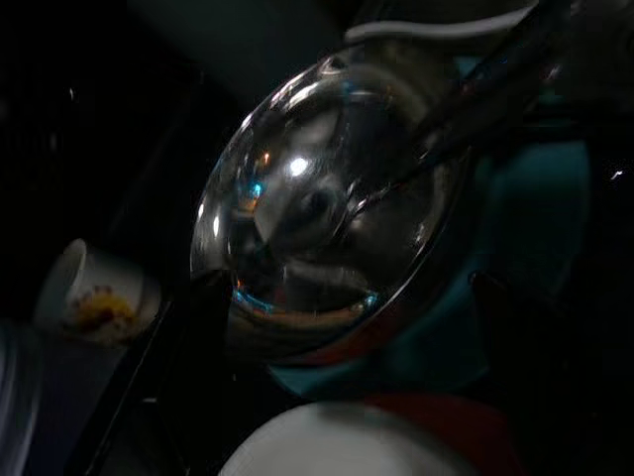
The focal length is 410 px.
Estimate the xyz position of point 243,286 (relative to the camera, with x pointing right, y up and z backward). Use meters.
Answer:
(-0.040, -0.026, -0.207)

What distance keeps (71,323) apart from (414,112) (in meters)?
0.305

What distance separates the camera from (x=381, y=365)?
197 mm

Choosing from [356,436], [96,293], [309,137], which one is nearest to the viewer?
[356,436]

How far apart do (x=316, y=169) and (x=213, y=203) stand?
6.6 cm

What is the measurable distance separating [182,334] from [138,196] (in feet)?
1.306

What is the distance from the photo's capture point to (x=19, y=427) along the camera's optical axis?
8.98 inches

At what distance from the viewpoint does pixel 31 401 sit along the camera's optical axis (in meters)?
0.238

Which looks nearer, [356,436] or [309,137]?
[356,436]

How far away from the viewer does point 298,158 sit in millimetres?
216

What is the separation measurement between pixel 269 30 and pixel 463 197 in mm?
224

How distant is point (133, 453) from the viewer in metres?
0.061

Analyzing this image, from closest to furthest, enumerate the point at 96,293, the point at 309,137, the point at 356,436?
the point at 356,436 → the point at 309,137 → the point at 96,293

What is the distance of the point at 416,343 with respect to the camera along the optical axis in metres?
0.191

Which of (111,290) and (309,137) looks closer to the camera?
(309,137)

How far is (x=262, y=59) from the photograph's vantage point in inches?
11.92

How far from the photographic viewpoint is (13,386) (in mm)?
235

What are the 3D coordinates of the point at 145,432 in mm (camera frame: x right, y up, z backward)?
(-28, -31, -63)

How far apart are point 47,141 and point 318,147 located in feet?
1.021

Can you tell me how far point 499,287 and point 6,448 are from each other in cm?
27.0

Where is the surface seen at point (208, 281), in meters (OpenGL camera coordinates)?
(-0.026, -0.011, -0.095)

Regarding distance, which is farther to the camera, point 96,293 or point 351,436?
point 96,293

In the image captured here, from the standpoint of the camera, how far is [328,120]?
0.696 feet
